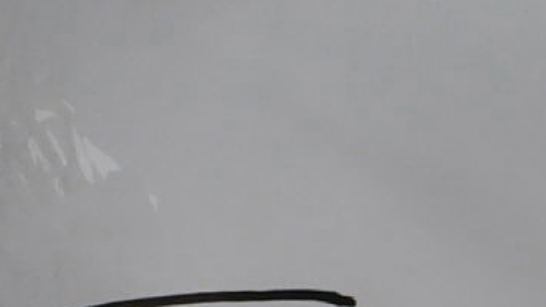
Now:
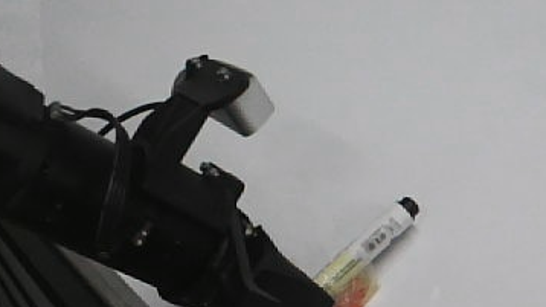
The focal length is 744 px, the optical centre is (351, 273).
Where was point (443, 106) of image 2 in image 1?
out of view
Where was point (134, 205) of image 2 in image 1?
moved
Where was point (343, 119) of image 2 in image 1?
out of view
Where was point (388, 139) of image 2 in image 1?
out of view
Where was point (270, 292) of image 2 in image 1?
out of view
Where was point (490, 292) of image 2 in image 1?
[342, 123]
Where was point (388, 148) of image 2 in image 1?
out of view
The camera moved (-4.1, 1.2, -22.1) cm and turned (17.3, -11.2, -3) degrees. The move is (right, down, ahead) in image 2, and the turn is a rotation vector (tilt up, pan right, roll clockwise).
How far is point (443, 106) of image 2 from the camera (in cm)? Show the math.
Match in image 1: out of view, so can't triangulate
Depth by eye ≈ 48.4 cm
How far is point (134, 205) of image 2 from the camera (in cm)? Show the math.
Match in image 1: it moved, so can't triangulate
Depth by eye ≈ 35.2 cm
